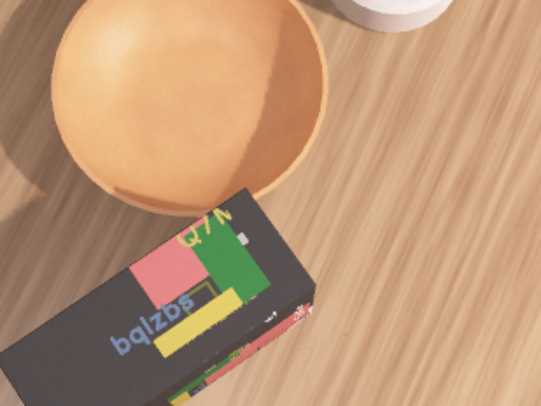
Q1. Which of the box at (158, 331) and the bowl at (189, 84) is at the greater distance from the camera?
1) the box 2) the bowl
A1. 2) the bowl

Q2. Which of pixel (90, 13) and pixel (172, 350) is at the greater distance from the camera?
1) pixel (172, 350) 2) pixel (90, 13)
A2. 2) pixel (90, 13)

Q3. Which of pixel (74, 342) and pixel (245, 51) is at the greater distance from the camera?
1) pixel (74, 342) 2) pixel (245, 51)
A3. 2) pixel (245, 51)

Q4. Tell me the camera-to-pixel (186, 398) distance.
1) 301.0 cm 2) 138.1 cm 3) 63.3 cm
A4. 3) 63.3 cm

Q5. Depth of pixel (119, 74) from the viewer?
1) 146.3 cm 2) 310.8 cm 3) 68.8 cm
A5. 3) 68.8 cm

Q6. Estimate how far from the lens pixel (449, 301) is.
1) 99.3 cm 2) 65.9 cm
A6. 2) 65.9 cm

